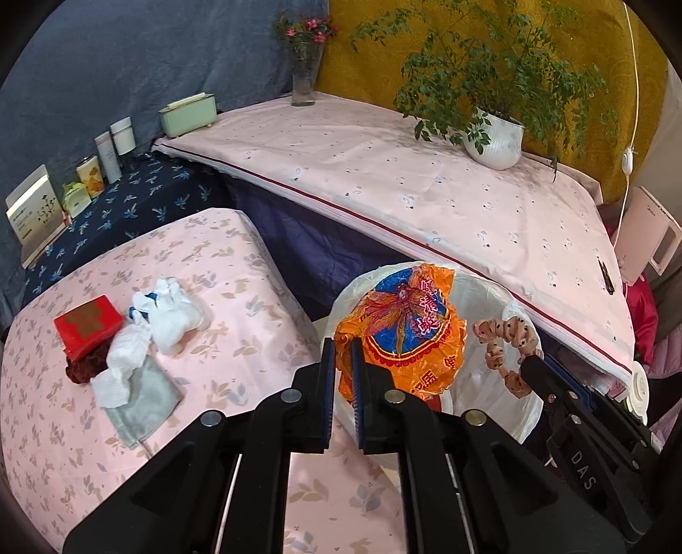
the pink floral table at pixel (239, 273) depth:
320 mm
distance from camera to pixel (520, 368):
141 mm
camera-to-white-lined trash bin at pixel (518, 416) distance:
206 mm
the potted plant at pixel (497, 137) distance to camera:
476 mm
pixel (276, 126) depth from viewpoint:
668 mm
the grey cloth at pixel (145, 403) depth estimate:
196 mm
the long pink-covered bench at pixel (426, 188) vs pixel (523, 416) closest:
pixel (523, 416)
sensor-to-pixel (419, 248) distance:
344 mm
